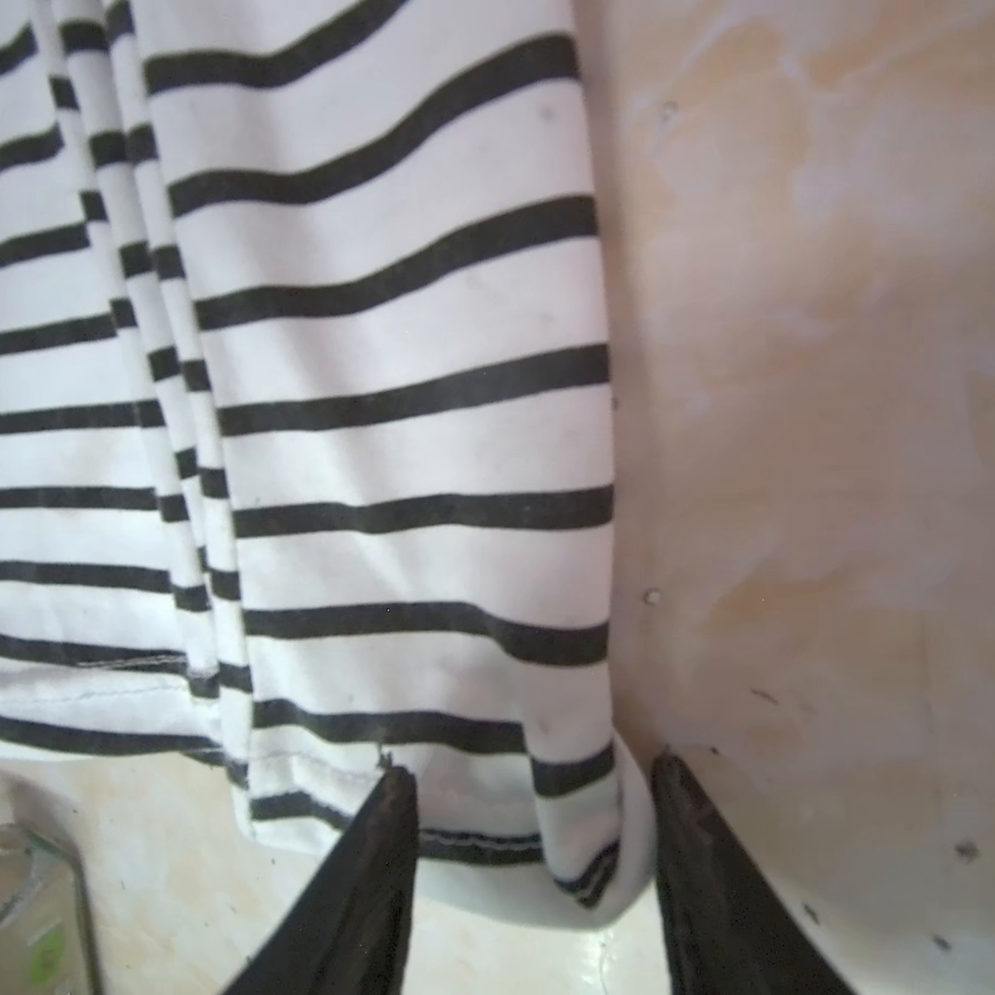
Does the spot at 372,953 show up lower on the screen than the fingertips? Yes
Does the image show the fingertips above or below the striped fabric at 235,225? Below
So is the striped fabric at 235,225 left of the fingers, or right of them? Left
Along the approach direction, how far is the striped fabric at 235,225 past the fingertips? 1.4in
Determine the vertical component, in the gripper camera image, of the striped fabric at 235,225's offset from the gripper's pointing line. Up: 3.2in
